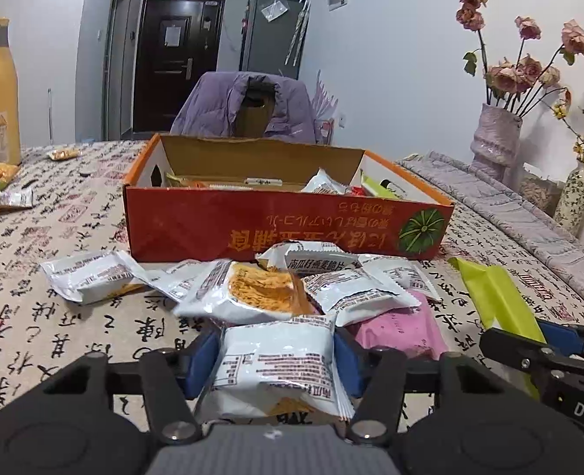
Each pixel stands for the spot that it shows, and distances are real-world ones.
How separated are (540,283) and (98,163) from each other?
73.8 cm

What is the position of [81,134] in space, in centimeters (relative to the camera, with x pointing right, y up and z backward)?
(-185.2, 95.0, -236.5)

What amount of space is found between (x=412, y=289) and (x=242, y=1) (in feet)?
16.20

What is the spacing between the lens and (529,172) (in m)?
0.65

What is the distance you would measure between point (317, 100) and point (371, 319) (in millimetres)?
2506

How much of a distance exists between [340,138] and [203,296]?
6.680 ft

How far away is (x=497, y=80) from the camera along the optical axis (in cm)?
56.9

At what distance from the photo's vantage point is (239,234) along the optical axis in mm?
275

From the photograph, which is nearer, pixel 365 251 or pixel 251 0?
pixel 365 251

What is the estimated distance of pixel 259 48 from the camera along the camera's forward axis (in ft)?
8.98

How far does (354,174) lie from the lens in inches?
20.87

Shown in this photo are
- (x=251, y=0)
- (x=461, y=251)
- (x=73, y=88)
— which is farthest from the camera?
(x=251, y=0)

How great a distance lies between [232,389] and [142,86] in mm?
4947

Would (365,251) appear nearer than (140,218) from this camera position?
No

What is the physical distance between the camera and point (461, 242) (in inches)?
16.71

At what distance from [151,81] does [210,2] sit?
144.5 centimetres

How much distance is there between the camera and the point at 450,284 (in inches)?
12.40

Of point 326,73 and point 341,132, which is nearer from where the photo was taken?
point 341,132

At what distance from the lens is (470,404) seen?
61mm

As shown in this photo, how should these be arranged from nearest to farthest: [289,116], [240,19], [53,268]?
[53,268], [289,116], [240,19]

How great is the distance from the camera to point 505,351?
0.15 meters

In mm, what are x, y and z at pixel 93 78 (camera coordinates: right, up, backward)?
(-1880, 1574, -2456)

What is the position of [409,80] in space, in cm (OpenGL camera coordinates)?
(54.1, 71.8, -129.7)
